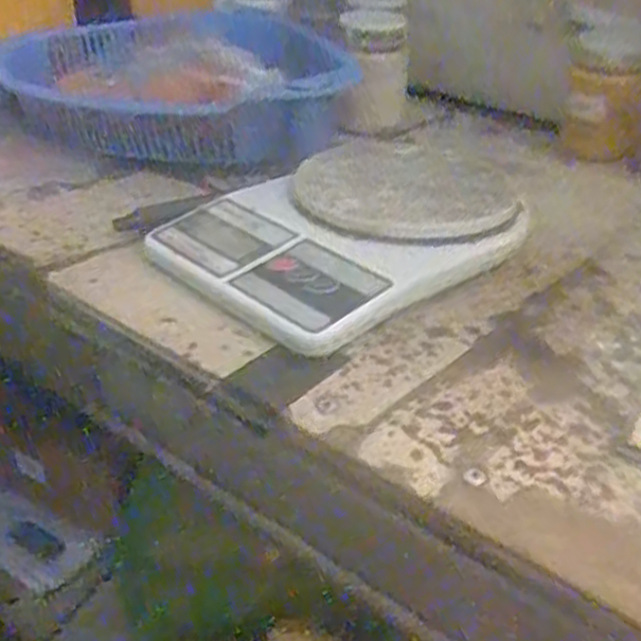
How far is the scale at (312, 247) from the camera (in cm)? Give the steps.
Endpoints: (145, 247), (527, 209)
True span ~ 21.8 cm
Apparent span = sqrt((527 - 145)**2 + (247 - 209)**2) = 384 px
Focal length ~ 800 px
Distance from the camera = focal length * true span / apparent span = 800 * 21.8 / 384 = 45.4 cm
